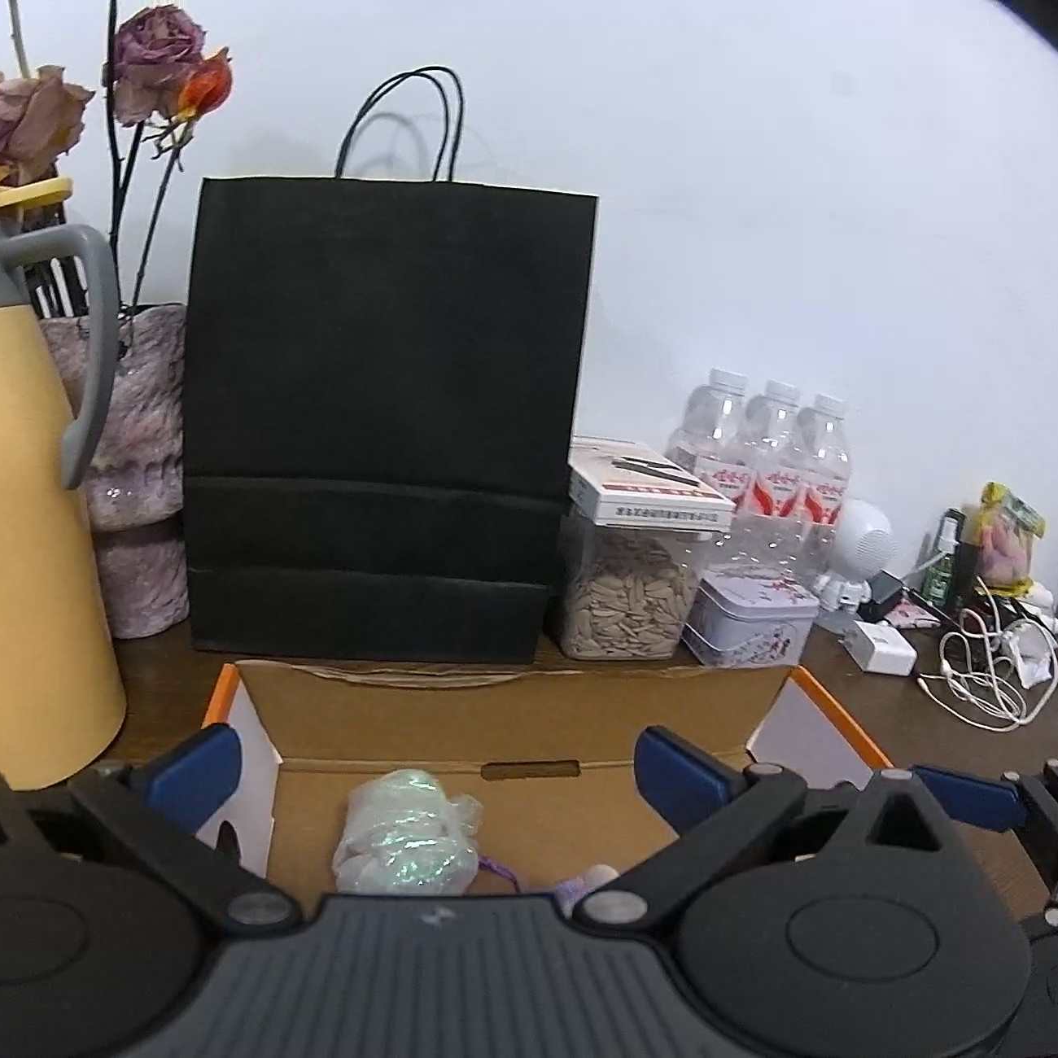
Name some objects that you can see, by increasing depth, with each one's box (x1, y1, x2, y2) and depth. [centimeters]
1. iridescent plastic wrapped item: [332, 769, 482, 897]; 23.1 cm
2. open cardboard box: [199, 661, 890, 910]; 33.4 cm
3. black paper bag: [184, 177, 596, 662]; 36.0 cm
4. stone flower vase: [40, 304, 188, 639]; 36.1 cm
5. clear sunflower seed container: [550, 437, 733, 660]; 40.2 cm
6. white power adapter: [842, 622, 917, 676]; 44.6 cm
7. clear plastic water bottle: [665, 369, 749, 501]; 46.8 cm
8. clear plastic water bottle: [797, 394, 852, 525]; 47.5 cm
9. clear plastic water bottle: [724, 380, 811, 518]; 47.6 cm

